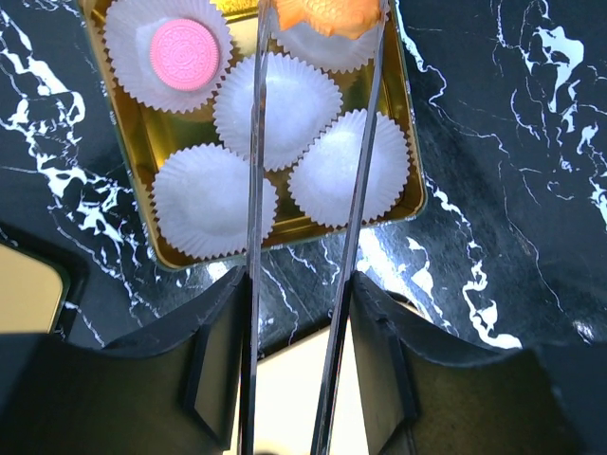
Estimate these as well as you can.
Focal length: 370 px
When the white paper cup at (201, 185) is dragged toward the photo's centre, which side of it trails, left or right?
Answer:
left
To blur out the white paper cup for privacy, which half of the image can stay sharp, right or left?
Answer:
right
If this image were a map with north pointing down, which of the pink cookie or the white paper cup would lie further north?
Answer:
the white paper cup
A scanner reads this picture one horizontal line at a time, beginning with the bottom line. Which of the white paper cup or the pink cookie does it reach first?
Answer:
the white paper cup
